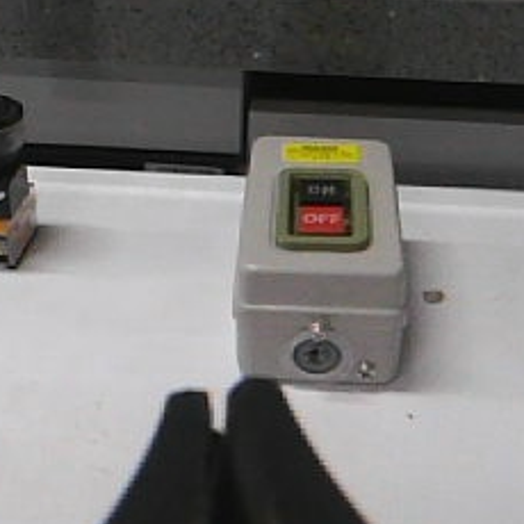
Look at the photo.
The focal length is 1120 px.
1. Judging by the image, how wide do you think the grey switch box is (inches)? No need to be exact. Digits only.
2
